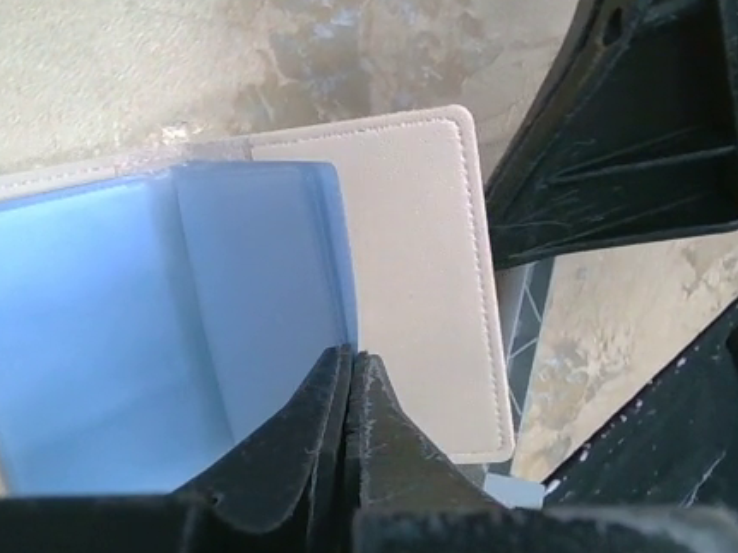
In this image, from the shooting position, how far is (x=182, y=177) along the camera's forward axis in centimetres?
19.4

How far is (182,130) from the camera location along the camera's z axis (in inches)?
8.15

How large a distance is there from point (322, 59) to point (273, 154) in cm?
7.3

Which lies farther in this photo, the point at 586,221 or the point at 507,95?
the point at 507,95

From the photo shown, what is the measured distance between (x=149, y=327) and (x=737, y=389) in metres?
0.333

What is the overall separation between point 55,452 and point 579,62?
17.5cm

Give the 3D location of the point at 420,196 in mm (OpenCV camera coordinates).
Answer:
(13, -21, 170)

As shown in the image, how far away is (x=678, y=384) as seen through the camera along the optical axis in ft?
1.142

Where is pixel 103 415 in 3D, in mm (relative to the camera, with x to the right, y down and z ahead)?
(-74, 38, 189)

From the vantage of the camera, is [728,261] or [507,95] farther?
[728,261]

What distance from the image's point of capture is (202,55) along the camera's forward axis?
0.211 metres

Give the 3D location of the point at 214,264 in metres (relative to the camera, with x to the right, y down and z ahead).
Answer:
(-0.043, -0.003, 0.189)

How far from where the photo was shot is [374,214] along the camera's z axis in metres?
0.172

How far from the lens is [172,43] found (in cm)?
20.5

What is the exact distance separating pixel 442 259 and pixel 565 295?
0.151 metres

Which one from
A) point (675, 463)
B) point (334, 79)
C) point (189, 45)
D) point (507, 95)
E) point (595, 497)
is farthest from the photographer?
point (675, 463)

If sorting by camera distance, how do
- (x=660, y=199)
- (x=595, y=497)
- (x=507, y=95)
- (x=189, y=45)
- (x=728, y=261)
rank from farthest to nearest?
(x=728, y=261) → (x=595, y=497) → (x=507, y=95) → (x=189, y=45) → (x=660, y=199)

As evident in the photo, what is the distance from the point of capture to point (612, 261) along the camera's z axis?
32.3 cm

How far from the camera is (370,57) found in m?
0.246

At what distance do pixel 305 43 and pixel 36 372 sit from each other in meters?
0.136

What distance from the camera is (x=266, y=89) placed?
22.3 cm

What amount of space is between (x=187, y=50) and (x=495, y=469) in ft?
0.591

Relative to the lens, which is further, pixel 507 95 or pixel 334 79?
pixel 507 95
